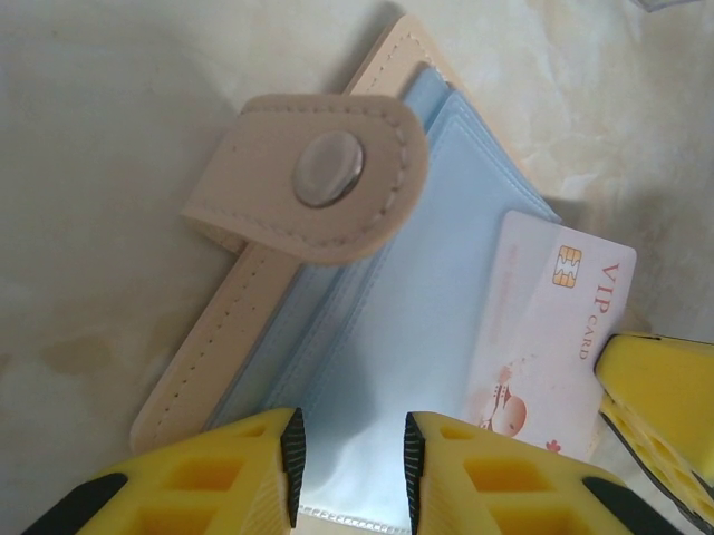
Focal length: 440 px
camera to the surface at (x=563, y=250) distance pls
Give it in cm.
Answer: roughly 12.5 cm
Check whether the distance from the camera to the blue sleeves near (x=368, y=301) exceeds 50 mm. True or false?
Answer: true
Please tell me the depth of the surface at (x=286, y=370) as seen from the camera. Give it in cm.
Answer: roughly 9.1 cm
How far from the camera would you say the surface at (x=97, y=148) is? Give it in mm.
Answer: roughly 71 mm
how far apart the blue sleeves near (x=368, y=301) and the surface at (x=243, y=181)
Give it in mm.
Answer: roughly 41 mm
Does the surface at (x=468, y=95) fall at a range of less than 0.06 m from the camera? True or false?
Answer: false
